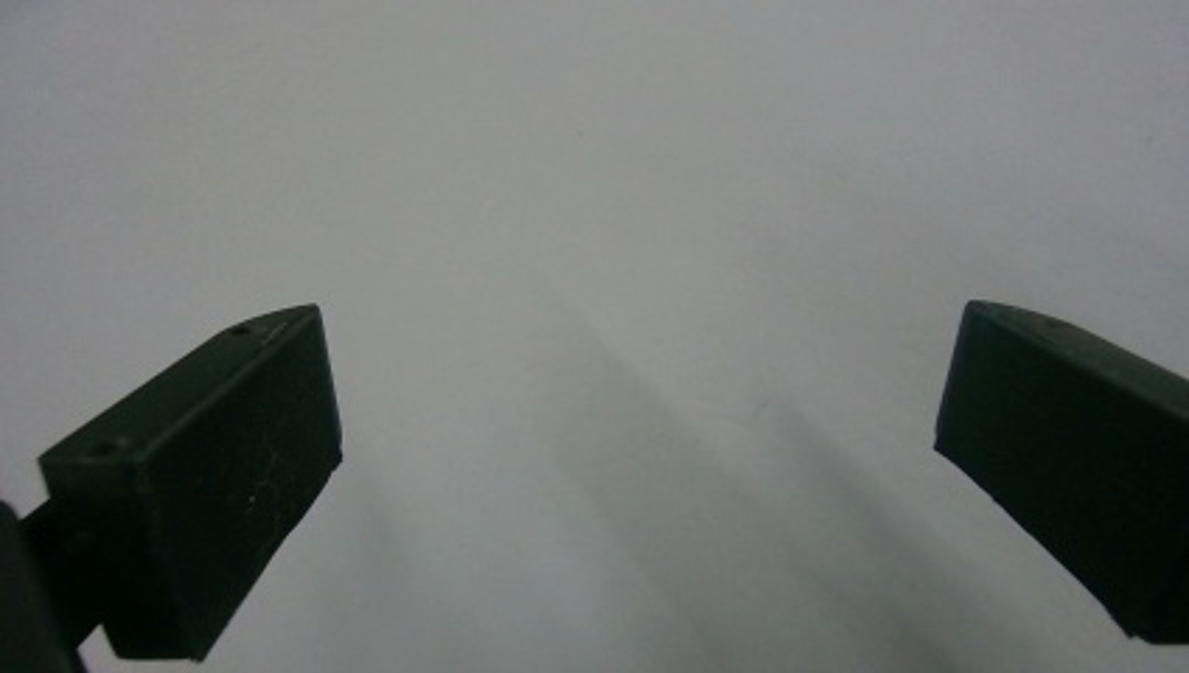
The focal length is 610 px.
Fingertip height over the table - 3 centimetres.
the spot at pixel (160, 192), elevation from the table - 0 centimetres.
